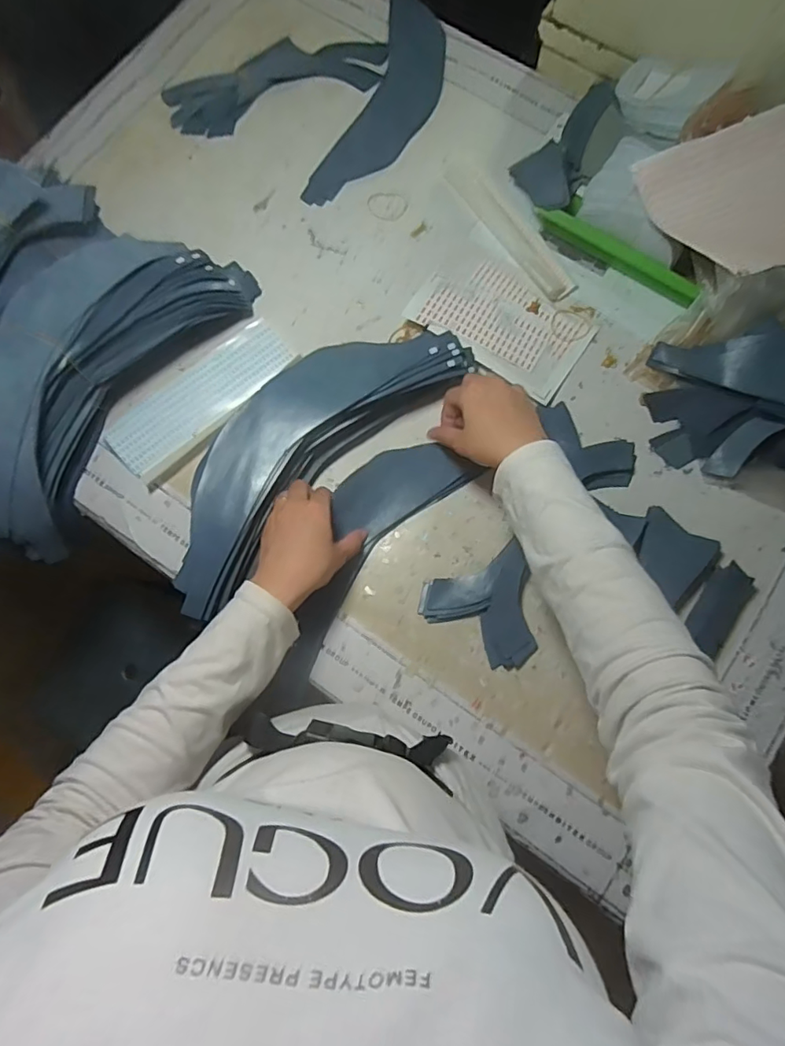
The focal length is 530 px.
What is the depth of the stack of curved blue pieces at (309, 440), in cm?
50.8
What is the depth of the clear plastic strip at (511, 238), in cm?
59.4
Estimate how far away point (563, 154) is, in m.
0.550
